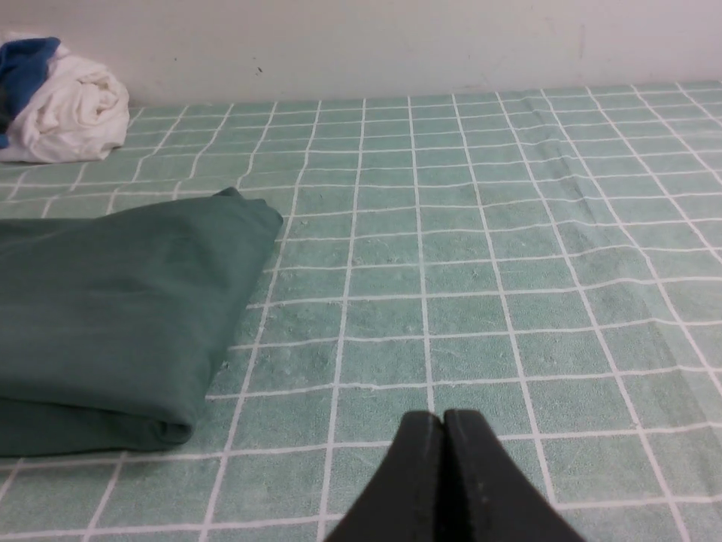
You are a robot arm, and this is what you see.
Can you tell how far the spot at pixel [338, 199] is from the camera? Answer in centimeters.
approx. 54.2 cm
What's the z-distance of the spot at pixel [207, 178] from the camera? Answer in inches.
approx. 23.5 in
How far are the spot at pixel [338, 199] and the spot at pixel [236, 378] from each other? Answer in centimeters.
approx. 21.3 cm
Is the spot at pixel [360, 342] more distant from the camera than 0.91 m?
no
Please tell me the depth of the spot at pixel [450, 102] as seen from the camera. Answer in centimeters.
approx. 72.7 cm
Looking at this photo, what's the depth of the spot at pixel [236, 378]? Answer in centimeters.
approx. 36.9 cm
